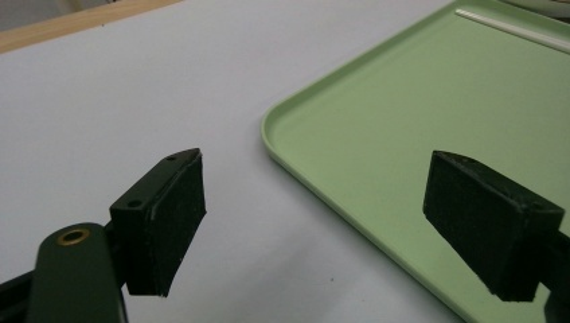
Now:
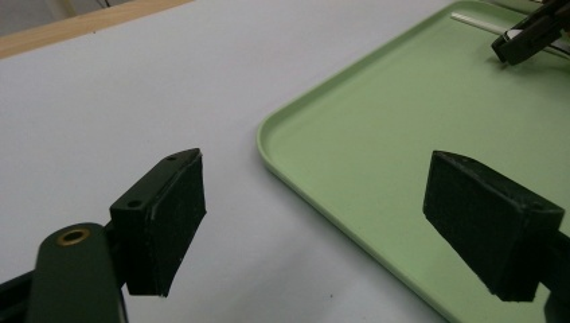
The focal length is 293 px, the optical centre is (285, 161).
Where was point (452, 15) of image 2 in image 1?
[456, 11]
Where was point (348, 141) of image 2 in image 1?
[351, 133]
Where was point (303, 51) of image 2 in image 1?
[307, 45]
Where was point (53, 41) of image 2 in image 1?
[61, 33]
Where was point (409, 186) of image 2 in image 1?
[411, 177]
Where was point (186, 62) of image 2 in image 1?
[191, 55]
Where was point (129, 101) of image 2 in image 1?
[136, 92]
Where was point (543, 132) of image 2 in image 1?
[546, 126]
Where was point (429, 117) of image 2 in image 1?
[432, 111]
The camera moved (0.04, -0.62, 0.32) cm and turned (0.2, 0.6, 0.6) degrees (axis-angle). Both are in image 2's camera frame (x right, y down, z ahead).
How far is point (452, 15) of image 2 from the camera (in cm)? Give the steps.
Same point in image 1: (456, 11)
Lens distortion: small
Without the rotation = (456, 11) rotated by (-0.2, -0.6, -0.6) degrees = (450, 11)
Parallax in y = 11 − 15 = -4 px, too small to triangulate
Depth by eye ≈ 36.2 cm
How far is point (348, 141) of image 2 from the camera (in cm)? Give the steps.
Same point in image 1: (351, 133)
Lens distortion: small
Without the rotation = (351, 133) rotated by (-0.2, -0.6, -0.6) degrees = (347, 133)
Parallax in y = 133 − 141 = -8 px, too small to triangulate
Depth by eye ≈ 21.9 cm
